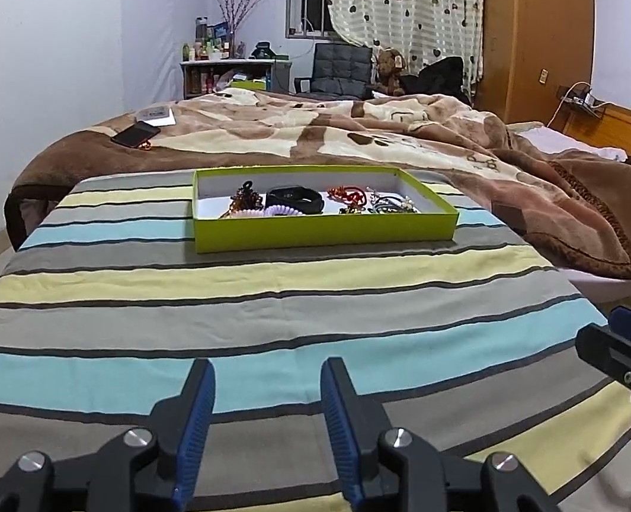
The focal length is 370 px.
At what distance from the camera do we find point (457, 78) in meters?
2.321

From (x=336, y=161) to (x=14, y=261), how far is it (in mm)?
682

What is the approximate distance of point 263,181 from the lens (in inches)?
17.76

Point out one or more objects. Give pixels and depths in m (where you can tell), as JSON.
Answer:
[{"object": "striped cloth", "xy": [271, 306], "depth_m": 0.258}, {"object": "lilac spiral hair tie", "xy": [281, 211]}, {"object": "shallow lime-green tray", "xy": [324, 229], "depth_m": 0.340}, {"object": "brown patterned blanket", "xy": [390, 134]}, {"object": "black phone", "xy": [136, 135], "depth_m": 0.875}]

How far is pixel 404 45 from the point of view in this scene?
93.40 inches

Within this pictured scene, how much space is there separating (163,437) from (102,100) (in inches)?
83.82

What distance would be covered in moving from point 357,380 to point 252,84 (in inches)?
98.56

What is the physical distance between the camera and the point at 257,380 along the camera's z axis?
7.87 inches

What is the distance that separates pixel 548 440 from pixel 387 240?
24.5cm

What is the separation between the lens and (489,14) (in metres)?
1.916

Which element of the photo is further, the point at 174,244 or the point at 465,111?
the point at 465,111

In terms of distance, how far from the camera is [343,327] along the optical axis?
24.9 centimetres

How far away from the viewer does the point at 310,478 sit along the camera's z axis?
148mm

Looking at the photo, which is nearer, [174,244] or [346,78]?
[174,244]

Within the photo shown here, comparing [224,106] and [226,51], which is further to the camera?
[226,51]

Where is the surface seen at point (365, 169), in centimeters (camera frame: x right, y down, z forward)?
(7.0, -11.8, 48.7)

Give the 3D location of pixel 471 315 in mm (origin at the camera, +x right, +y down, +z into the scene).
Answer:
(129, 46, 276)

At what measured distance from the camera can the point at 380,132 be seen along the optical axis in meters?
1.179
